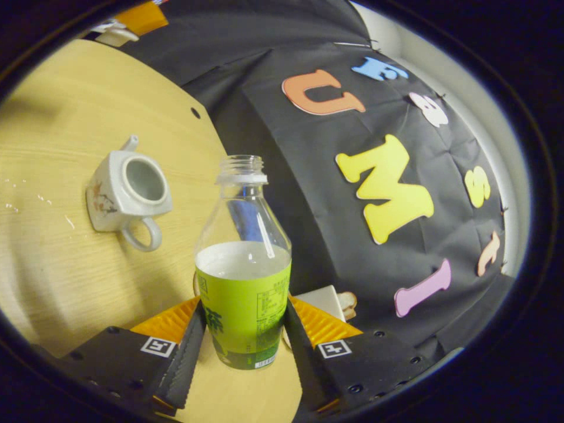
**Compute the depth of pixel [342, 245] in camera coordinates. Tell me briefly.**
In camera coordinates, pixel [342, 245] has a depth of 59.5 centimetres.

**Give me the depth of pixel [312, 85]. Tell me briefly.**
From where the picture was taken, pixel [312, 85] is about 66.6 centimetres away.

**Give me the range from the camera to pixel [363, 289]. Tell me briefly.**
From where the picture was taken, pixel [363, 289] is about 56.8 centimetres away.

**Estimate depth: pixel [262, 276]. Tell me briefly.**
Along the camera's viewing axis, pixel [262, 276] is 9.4 centimetres out.

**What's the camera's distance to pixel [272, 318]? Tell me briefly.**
From the lens, pixel [272, 318] is about 10.0 centimetres away.

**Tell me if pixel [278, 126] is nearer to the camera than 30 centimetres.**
No

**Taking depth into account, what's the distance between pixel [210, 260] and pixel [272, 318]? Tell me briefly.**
Pixel [272, 318] lies at a distance from pixel [210, 260] of about 5.8 centimetres.

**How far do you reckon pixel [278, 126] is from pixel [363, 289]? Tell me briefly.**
Pixel [278, 126] and pixel [363, 289] sit about 74.1 centimetres from each other.

